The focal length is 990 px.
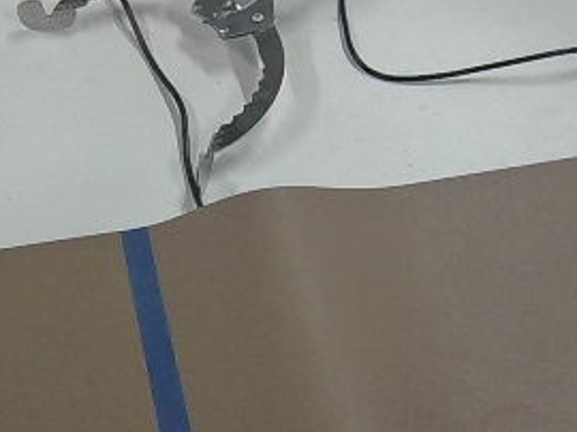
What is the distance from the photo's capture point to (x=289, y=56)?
22.12 inches

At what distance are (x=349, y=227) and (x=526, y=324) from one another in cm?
6.8

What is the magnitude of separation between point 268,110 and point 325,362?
216 millimetres

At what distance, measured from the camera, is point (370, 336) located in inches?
13.13

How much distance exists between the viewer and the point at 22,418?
0.304 metres

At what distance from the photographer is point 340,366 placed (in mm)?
325

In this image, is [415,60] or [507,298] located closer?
[507,298]

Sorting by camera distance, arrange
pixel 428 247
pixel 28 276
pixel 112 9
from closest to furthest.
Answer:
1. pixel 28 276
2. pixel 428 247
3. pixel 112 9

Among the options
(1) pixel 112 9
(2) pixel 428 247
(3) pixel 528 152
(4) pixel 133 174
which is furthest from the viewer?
(1) pixel 112 9

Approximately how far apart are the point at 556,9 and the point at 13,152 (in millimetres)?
331

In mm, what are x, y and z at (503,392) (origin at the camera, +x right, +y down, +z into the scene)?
(68, 57, 327)

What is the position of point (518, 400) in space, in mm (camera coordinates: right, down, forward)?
(73, 59, 326)

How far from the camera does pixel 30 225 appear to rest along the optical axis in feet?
1.554

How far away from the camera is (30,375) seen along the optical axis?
0.313m

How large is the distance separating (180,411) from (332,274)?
2.89 inches

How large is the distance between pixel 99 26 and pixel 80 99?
0.193 ft

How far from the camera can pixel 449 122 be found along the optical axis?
0.544 meters

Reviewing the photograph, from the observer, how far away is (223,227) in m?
0.353

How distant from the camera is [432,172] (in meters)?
0.521

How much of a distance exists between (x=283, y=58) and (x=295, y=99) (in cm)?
2.4

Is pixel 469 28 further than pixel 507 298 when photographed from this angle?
Yes

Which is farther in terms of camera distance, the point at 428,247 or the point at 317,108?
the point at 317,108

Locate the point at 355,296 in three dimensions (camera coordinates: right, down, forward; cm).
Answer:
(2.3, 2.7, 34.3)
